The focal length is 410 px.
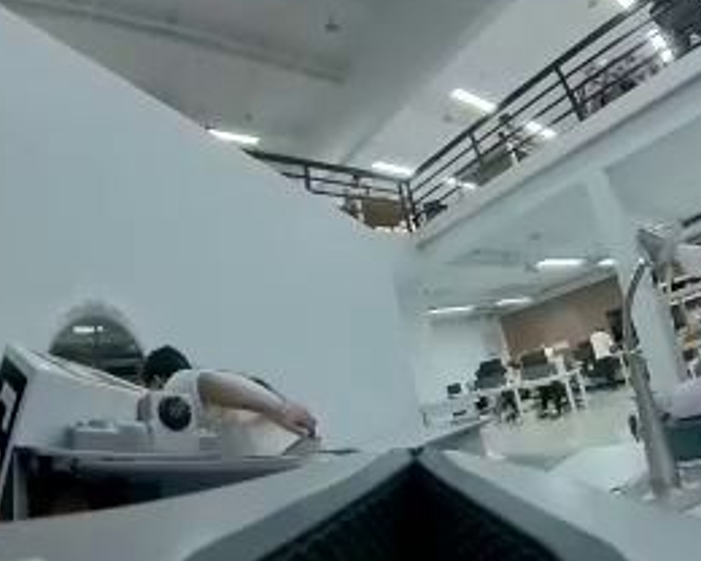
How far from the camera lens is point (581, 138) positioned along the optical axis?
2926 mm

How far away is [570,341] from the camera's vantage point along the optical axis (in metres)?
6.69

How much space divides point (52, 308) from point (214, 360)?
28.76 inches

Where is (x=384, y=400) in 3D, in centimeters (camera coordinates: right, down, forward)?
(18.2, 69.5, 232.5)

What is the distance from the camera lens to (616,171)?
2.94m

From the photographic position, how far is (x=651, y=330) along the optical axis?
98.39 inches

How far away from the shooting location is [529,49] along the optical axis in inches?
195.78

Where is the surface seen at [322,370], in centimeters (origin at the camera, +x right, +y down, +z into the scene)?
(-15.6, 48.0, 218.2)

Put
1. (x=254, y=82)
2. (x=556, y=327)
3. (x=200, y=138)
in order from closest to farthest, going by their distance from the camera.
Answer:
(x=200, y=138)
(x=254, y=82)
(x=556, y=327)

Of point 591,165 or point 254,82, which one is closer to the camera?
point 591,165

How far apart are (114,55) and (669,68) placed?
6482mm

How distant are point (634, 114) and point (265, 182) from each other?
2.78 m

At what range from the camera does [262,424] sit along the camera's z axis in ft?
3.67

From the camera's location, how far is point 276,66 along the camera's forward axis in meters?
5.58

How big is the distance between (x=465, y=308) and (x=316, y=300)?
5.21 m

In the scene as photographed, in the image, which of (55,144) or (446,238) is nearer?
(55,144)

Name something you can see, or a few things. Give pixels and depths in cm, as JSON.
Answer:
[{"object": "thin post", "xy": [651, 397], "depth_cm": 52.0}]

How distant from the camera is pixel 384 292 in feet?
8.56
